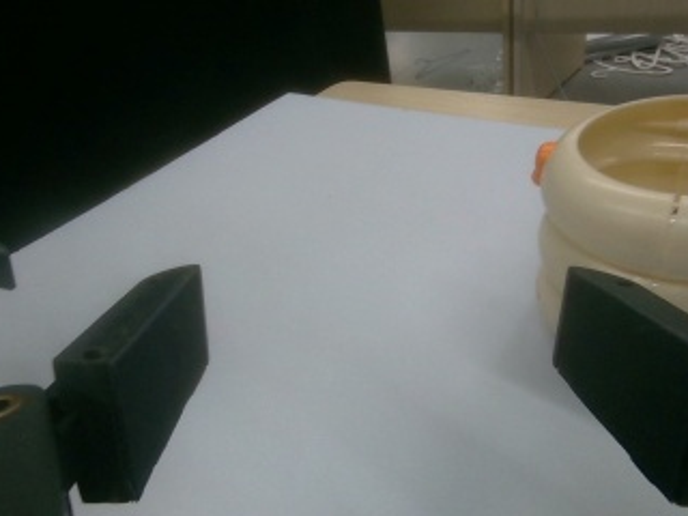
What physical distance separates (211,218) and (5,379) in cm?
19.4

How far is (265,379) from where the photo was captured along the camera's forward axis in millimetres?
266

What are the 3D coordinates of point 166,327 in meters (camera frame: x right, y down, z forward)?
(-0.030, 0.012, 0.078)

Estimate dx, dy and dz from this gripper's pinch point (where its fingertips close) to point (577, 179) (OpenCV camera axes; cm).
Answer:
(8.4, -3.7, 7.1)

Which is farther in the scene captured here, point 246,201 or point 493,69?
point 493,69

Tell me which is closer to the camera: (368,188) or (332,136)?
(368,188)

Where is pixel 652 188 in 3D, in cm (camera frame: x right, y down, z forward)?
(15.5, -3.5, 23.6)

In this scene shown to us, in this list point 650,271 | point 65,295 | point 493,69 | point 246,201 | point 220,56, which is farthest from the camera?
point 493,69

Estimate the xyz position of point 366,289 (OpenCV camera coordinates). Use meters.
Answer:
(0.014, 0.020, 0.304)

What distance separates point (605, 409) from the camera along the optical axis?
0.085 metres

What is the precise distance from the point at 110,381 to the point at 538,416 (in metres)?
0.202

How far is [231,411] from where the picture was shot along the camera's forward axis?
9.99 inches

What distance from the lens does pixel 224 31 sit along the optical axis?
40.54 inches

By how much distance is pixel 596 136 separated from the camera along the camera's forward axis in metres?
0.216

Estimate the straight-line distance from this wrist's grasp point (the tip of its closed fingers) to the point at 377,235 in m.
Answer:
0.234

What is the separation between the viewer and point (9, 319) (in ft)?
1.197

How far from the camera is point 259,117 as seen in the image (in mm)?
579

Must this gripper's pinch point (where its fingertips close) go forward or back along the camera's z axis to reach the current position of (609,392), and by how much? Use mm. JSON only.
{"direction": "back", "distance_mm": 28}

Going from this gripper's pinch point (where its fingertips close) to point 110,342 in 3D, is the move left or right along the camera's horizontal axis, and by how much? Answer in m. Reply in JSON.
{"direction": "left", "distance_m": 0.041}

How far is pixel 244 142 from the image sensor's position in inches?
20.78

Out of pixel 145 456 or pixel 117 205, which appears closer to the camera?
pixel 145 456

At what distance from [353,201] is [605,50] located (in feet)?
6.973

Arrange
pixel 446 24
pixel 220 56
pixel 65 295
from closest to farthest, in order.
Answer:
pixel 65 295 < pixel 220 56 < pixel 446 24

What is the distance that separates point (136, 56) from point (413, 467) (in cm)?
92.5

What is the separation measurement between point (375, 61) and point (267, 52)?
0.363 metres

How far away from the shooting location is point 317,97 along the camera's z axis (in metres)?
0.583
